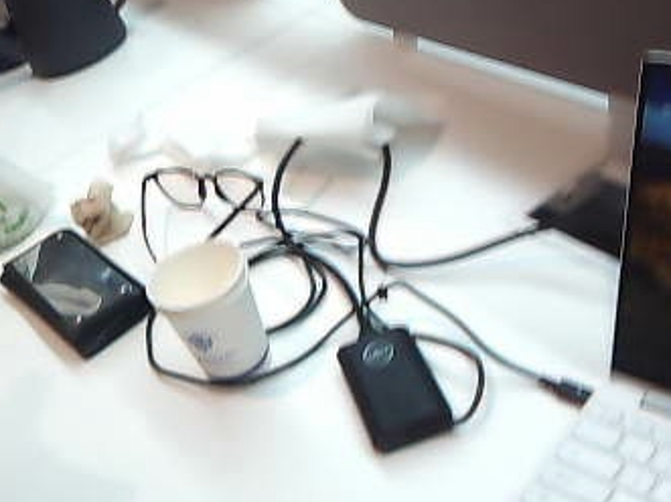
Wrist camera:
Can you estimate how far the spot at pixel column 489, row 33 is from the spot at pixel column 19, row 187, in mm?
494
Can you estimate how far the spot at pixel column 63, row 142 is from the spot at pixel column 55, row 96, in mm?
152
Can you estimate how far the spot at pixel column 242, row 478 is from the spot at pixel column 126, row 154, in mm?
507
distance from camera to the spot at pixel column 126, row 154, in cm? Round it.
101
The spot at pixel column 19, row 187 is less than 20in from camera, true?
No
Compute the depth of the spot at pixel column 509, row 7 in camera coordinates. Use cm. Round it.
82
